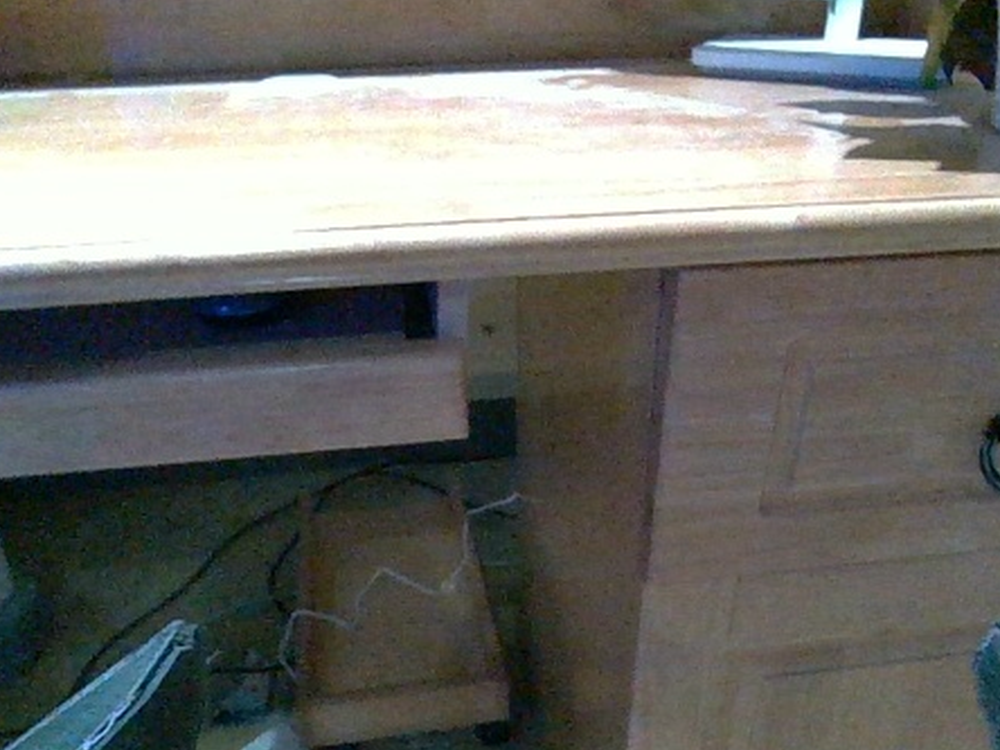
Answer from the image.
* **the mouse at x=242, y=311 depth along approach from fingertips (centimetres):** 33
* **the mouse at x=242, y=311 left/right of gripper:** left
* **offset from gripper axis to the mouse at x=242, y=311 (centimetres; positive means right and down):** (-14, 8)
